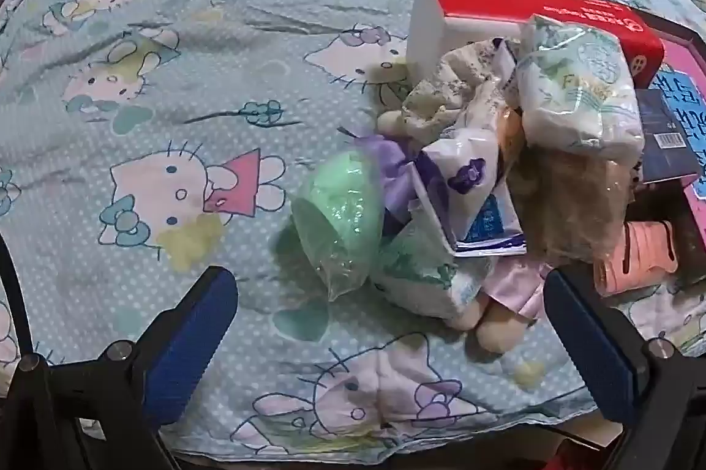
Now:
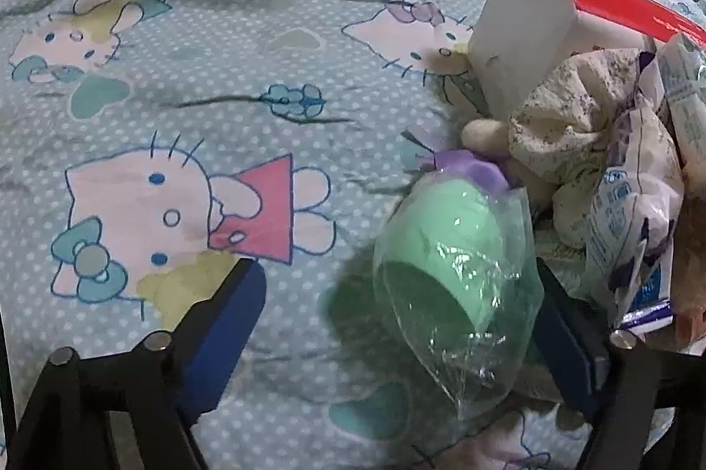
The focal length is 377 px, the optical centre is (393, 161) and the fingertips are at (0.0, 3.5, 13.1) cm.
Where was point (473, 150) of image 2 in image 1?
[384, 134]
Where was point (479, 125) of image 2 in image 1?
[387, 115]
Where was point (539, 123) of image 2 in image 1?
[422, 107]
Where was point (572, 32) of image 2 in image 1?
[446, 34]
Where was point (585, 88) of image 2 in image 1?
[456, 75]
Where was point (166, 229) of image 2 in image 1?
[177, 201]
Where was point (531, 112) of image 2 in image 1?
[414, 99]
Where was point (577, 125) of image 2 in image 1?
[448, 104]
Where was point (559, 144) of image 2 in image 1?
[433, 120]
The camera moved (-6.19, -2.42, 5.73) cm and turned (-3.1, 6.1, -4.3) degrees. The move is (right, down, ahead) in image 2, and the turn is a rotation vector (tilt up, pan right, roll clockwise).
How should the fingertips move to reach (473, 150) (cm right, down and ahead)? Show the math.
In image 1: (384, 134)
Lens distortion: small
Corrected for the turn = (384, 134) rotated by (3.1, -6.1, 4.3) degrees = (346, 111)
Disparity in x = 346 - 473 = -127 px
Pixels from centre = 346 - 393 = -47 px
Depth = (focal length * move right - pixels from centre * move ahead) / disparity = (377 * (-6.19) - (-47) * 5.73) / (-127) = (-2333.63 - (-269.31)) / (-127) = -2064.32 / (-127) = 16.3 cm
Right of the camera = (x - centre x) * depth / focal length = (473 - 393) * 16.3 / 377 = 3.5 cm
Down from the camera = (y - centre y) * depth / focal length = (150 - 161) * 16.3 / 377 = -0.5 cm
Offset = (right, down, depth) - fingertips = (3.5, -0.5, 16.3) - (0.0, 3.5, 13.1) = (3.5, -4.0, 3.2) cm
If I closed now, would that point be between the fingertips? no
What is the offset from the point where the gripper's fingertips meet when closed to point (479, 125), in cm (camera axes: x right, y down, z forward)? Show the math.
In image 1: (387, 115)
Lens distortion: small
Corrected for the turn = (387, 115) rotated by (3.1, -6.1, 4.3) degrees = (351, 92)
Disparity in x = 351 - 479 = -128 px
Pixels from centre = 351 - 393 = -42 px
Depth = (focal length * move right - pixels from centre * move ahead) / disparity = (377 * (-6.19) - (-42) * 5.73) / (-128) = (-2333.63 - (-240.66)) / (-128) = -2092.97 / (-128) = 16.4 cm
Right of the camera = (x - centre x) * depth / focal length = (479 - 393) * 16.4 / 377 = 3.7 cm
Down from the camera = (y - centre y) * depth / focal length = (125 - 161) * 16.4 / 377 = -1.6 cm
Offset = (right, down, depth) - fingertips = (3.7, -1.6, 16.4) - (0.0, 3.5, 13.1) = (3.7, -5.1, 3.3) cm
If I closed now, would that point be between the fingertips? no
